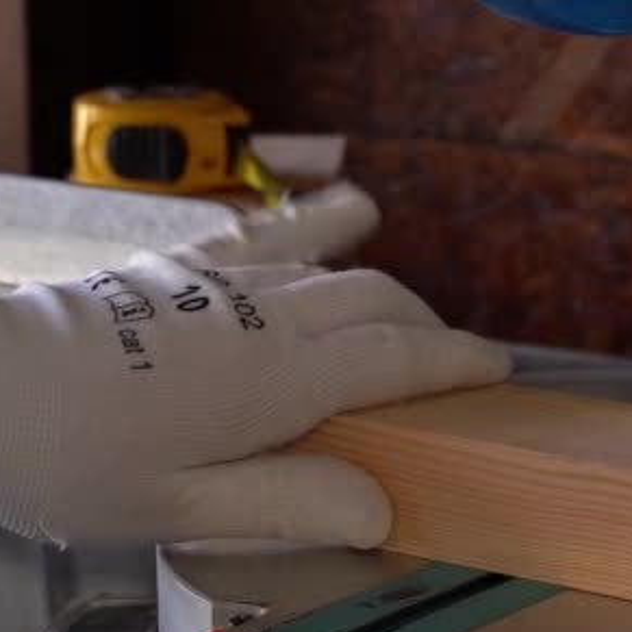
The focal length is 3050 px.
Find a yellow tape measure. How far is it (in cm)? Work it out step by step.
Pixel: (166, 142)
Edges: (72, 127), (285, 187)
Span in the image = √((285 - 72)² + (187 - 127)²) = 221 px
Physical span ≈ 8.5 cm
Depth = focal length · physical span / span in the image = 3050 · 8.5 / 221 = 117.3 cm
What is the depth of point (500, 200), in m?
1.281
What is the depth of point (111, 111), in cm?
116.4
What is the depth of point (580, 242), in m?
1.268
